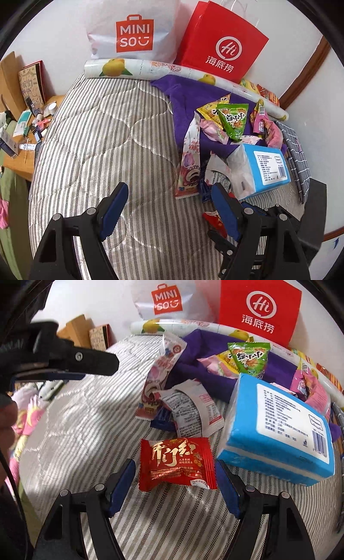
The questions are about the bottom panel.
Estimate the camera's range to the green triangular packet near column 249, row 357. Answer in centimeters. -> 15.9 centimeters
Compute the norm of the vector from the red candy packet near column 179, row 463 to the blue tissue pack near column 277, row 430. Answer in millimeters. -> 88 millimeters
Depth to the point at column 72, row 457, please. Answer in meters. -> 0.138 meters
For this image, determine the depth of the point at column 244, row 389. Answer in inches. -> 4.4 inches
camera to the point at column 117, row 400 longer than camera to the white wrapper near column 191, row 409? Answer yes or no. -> yes
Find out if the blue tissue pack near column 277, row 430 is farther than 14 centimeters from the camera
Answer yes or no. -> no
